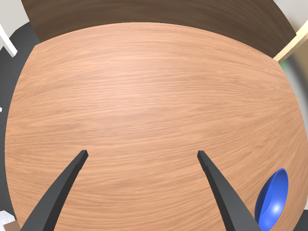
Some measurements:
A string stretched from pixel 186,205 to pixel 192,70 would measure 0.207 meters.
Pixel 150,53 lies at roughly 0.192 meters from the camera.
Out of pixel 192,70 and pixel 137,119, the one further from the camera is pixel 192,70.
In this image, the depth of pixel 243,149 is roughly 0.158 meters.
